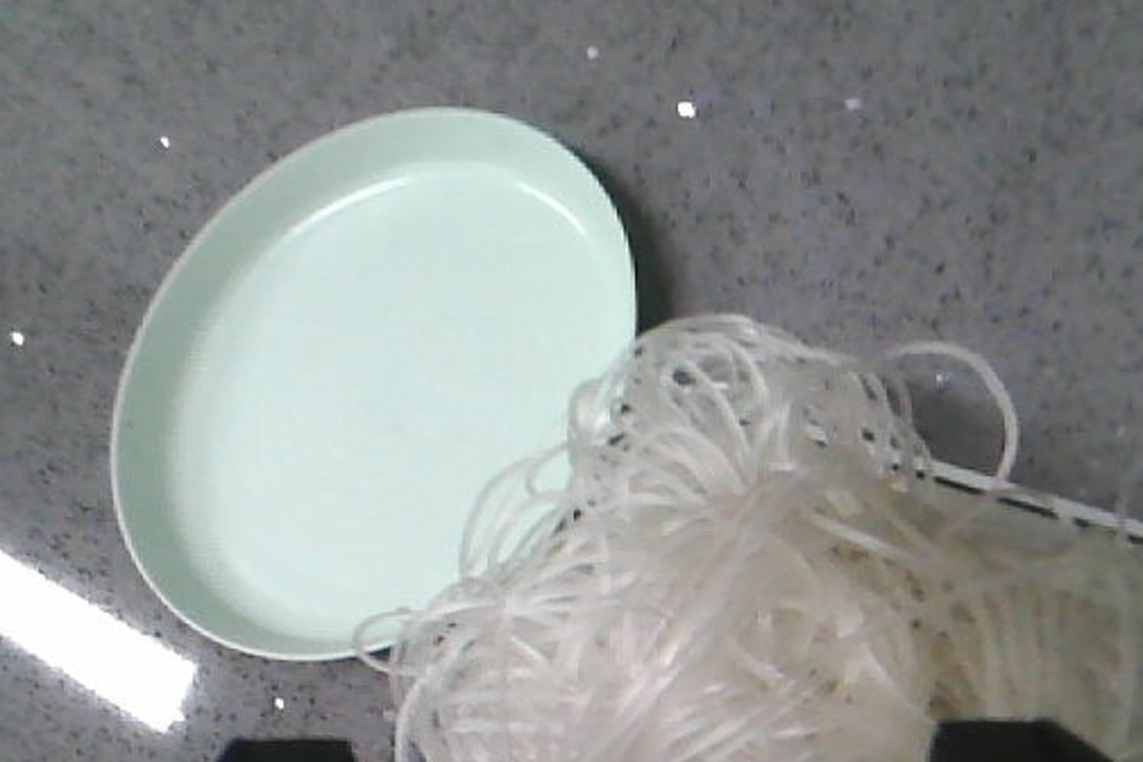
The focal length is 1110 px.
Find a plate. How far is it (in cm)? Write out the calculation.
Pixel: (375, 332)
Edge pixels: (173, 608), (536, 129)
Size in pixels = √((536 − 173)² + (608 − 129)²) = 601 px
Real size ≈ 18.2 cm
Distance = focal length × real size / size in pixels = 1110 × 18.2 / 601 = 33.6 cm
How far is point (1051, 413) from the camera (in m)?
0.28
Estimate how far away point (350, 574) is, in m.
0.34
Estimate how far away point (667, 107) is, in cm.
35.2
